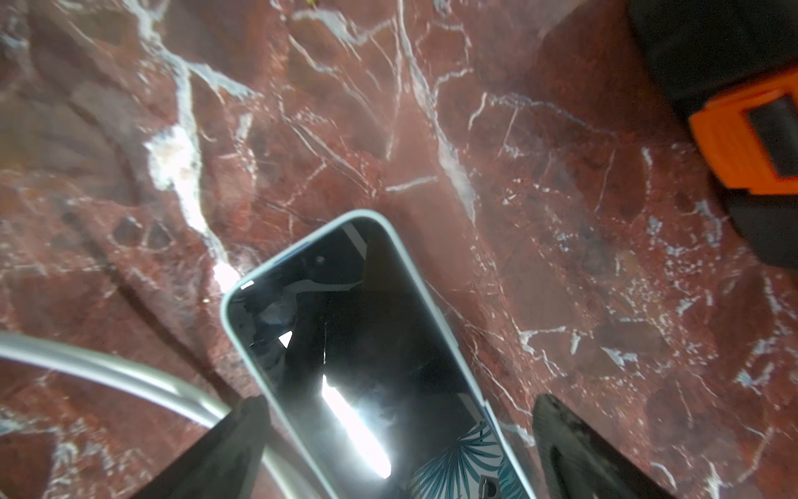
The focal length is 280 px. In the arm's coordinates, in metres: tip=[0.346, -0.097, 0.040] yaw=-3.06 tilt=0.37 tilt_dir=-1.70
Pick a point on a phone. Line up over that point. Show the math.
Phone: at (342, 337)
Going straight down, the gripper lands at: (393, 365)
Error right in the picture ≈ -0.022 m
Error up in the picture ≈ 0.013 m
Picture right, in the arm's axes = (cos(yaw), sin(yaw)) = (cos(-3.06), sin(-3.06)) = (-0.997, -0.082)
Picture up, in the arm's axes = (-sin(yaw), cos(yaw)) = (0.082, -0.997)
Move = error right × picture right + error up × picture up = -0.022 × (-0.997, -0.082) + 0.013 × (0.082, -0.997) = (0.023, -0.011) m
Target = tip + move = (0.346, -0.097) + (0.023, -0.011) = (0.369, -0.108) m
Length of the move = √(0.023² + (-0.011)²) = 0.025 m
Lined up before moving (within 0.02 m)? 0.025 ≥ 0.02, so no
